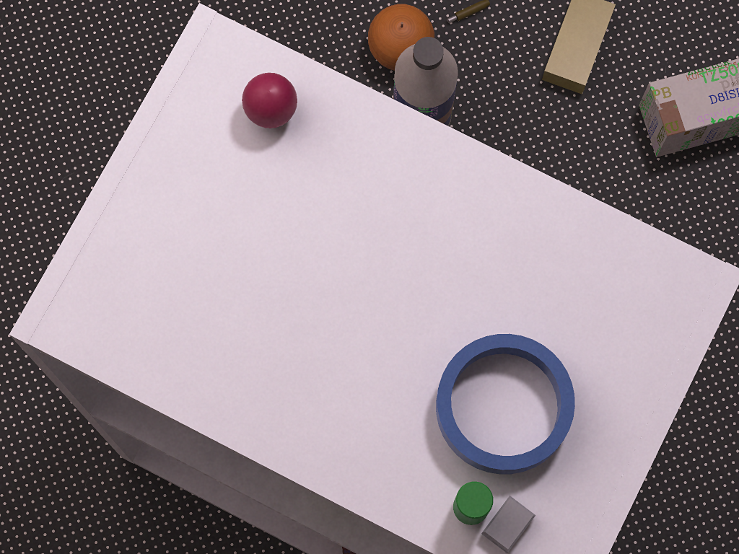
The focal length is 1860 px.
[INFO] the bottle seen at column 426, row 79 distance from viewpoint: 186 cm
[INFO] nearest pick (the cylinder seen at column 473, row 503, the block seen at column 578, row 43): the cylinder
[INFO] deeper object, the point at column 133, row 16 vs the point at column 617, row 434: the point at column 133, row 16
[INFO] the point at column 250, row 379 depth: 131 cm
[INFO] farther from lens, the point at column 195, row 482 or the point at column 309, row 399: the point at column 195, row 482
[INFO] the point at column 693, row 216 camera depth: 200 cm
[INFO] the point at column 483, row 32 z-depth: 204 cm
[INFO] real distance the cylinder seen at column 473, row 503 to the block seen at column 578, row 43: 88 cm
